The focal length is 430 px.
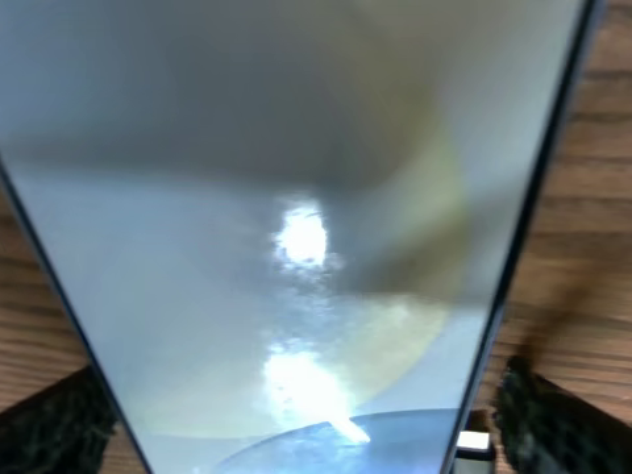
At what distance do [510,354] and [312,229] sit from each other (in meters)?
0.05

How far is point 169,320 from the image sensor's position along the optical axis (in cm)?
7.8

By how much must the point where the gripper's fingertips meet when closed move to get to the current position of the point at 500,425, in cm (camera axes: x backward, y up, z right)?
(-0.5, -1.1, 4.5)

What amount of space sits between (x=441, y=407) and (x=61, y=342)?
8.5 cm

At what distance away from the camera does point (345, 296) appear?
0.07m

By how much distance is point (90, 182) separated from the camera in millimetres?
63

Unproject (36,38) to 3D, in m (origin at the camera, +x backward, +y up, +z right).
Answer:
(-0.052, 0.024, -0.034)

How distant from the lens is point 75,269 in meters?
0.07

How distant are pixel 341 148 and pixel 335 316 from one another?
32 mm

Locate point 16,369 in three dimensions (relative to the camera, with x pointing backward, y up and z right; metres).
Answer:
(-0.099, -0.031, -0.070)

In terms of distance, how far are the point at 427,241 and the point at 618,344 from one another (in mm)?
53

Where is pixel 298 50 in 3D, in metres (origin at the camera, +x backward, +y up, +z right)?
(-0.053, 0.023, -0.002)

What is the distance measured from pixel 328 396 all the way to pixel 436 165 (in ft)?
0.18

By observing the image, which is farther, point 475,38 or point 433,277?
point 433,277

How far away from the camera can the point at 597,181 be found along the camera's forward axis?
0.218 ft

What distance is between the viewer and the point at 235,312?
0.08m

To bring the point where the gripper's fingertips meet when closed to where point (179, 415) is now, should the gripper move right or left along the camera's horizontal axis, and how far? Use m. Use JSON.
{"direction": "left", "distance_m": 0.029}

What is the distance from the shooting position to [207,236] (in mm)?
68

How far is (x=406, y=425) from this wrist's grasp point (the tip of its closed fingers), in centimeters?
2.4

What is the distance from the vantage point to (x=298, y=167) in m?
0.06

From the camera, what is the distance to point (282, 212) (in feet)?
0.21

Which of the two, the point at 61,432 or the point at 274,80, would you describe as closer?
the point at 274,80
